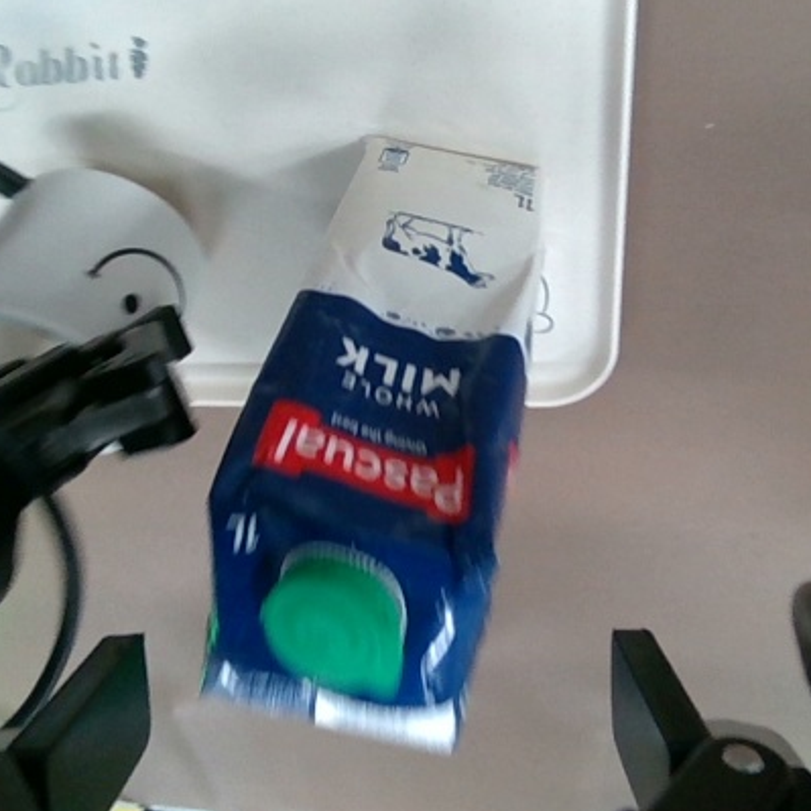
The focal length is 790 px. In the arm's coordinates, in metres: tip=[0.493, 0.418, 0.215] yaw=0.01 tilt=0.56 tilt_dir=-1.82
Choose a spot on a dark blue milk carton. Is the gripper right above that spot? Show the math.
Dark blue milk carton: at (389, 417)
Going straight down, the gripper lands at: (398, 558)
Gap right in the image ≈ -0.010 m
Gap up in the image ≈ 0.006 m
Image right, in the arm's axes = (cos(yaw), sin(yaw)) = (cos(0.01), sin(0.01)) = (1.000, 0.010)
Image up, in the arm's axes = (-sin(yaw), cos(yaw)) = (-0.010, 1.000)
Move = gap right · image right + gap up · image up = -0.010 · (1.000, 0.010) + 0.006 · (-0.010, 1.000) = (-0.010, 0.006) m
Goal = tip + move = (0.493, 0.418) + (-0.010, 0.006) = (0.483, 0.424) m
Length of the move = √((-0.010)² + 0.006²) = 0.012 m
Lined up (within 0.02 m)? 0.012 < 0.02, so yes
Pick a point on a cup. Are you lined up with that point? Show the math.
Cup: at (64, 263)
Going straight down, the gripper lands at: (398, 558)
Gap right in the image ≈ -0.143 m
Gap up in the image ≈ 0.002 m
Image right, in the arm's axes = (cos(yaw), sin(yaw)) = (cos(0.01), sin(0.01)) = (1.000, 0.010)
Image up, in the arm's axes = (-sin(yaw), cos(yaw)) = (-0.010, 1.000)
Move = gap right · image right + gap up · image up = -0.143 · (1.000, 0.010) + 0.002 · (-0.010, 1.000) = (-0.143, 0.001) m
Goal = tip + move = (0.493, 0.418) + (-0.143, 0.001) = (0.350, 0.419) m
Length of the move = √((-0.143)² + 0.001²) = 0.143 m
Lined up (within 0.02 m)? 0.143 ≥ 0.02, so no
